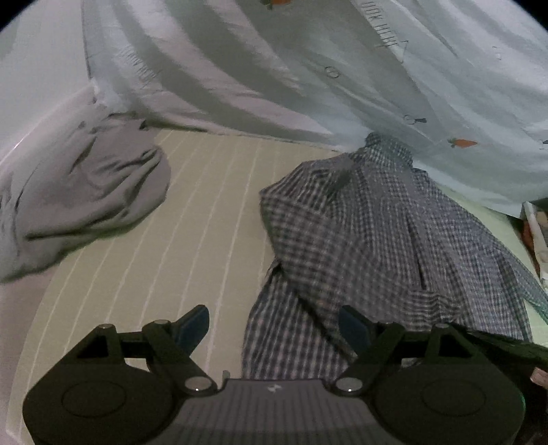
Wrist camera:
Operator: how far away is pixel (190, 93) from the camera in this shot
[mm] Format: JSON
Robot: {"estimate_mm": 426}
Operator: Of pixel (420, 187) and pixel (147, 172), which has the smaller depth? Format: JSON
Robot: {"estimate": "pixel (147, 172)"}
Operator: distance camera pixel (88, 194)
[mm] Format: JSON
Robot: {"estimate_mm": 280}
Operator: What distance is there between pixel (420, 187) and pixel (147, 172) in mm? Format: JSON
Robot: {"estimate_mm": 533}
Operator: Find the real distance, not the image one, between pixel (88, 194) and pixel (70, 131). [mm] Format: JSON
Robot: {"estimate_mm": 224}
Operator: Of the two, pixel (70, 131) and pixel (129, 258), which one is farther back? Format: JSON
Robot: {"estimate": "pixel (70, 131)"}
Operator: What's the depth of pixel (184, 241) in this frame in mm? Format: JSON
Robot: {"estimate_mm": 294}
